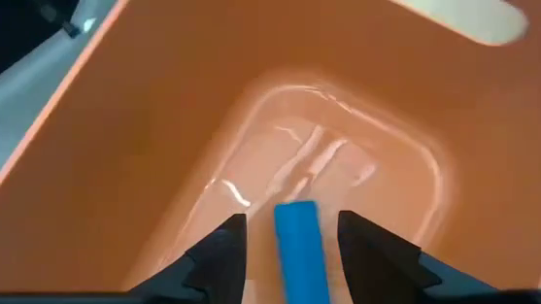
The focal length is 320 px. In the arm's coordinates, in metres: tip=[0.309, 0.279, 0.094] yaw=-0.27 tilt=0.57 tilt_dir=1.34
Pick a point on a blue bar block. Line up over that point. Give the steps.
Blue bar block: pixel (298, 231)
Where the gripper would land: (283, 237)
Offset right in the image ≈ 0.008 m
Offset up in the image ≈ 0.003 m
Image right, in the arm's axes = (cos(yaw), sin(yaw)) = (cos(-0.27), sin(-0.27)) = (0.964, -0.267)
Image up, in the arm's axes = (-sin(yaw), cos(yaw)) = (0.267, 0.964)
Move = offset right × image right + offset up × image up = 0.008 × (0.964, -0.267) + 0.003 × (0.267, 0.964) = (0.009, 0.001) m
Target = tip + move = (0.309, 0.279) + (0.009, 0.001) = (0.318, 0.280) m
Distance to move = √(0.009² + 0.001²) = 0.009 m
Lined up to begin with (within 0.02 m)? 0.009 < 0.02, so yes
